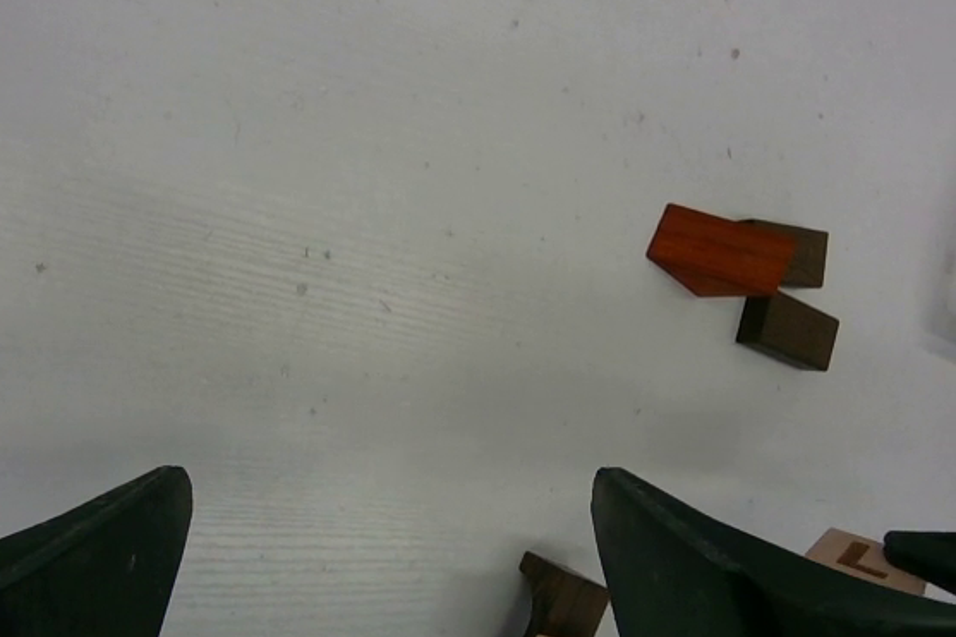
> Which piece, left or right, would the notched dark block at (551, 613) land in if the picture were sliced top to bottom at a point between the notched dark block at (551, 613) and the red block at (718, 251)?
left
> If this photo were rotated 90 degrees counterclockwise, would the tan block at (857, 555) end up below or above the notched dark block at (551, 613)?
above
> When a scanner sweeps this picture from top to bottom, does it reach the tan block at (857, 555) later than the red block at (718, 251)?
yes
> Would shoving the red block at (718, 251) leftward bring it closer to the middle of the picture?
yes
